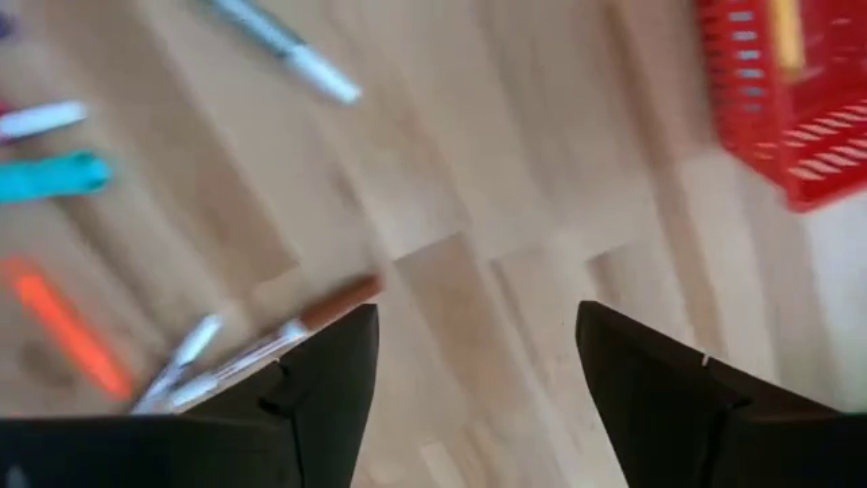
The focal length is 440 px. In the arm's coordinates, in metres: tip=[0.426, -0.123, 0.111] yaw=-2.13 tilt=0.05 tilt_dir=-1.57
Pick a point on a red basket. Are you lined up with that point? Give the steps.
Red basket: pixel (772, 110)
Where the gripper would land: (451, 203)
Error right in the picture ≈ 0.120 m
Error up in the picture ≈ 0.047 m
Picture right, in the arm's axes = (cos(yaw), sin(yaw)) = (cos(-2.13), sin(-2.13)) = (-0.531, -0.848)
Picture up, in the arm's axes = (-sin(yaw), cos(yaw)) = (0.848, -0.531)
Move = error right * picture right + error up * picture up = 0.120 * (-0.531, -0.848) + 0.047 * (0.848, -0.531) = (-0.024, -0.127) m
Goal = tip + move = (0.426, -0.123) + (-0.024, -0.127) = (0.402, -0.250) m
Length of the move = sqrt((-0.024)^2 + (-0.127)^2) = 0.129 m
Lined up (within 0.02 m)? 0.129 >= 0.02, so no
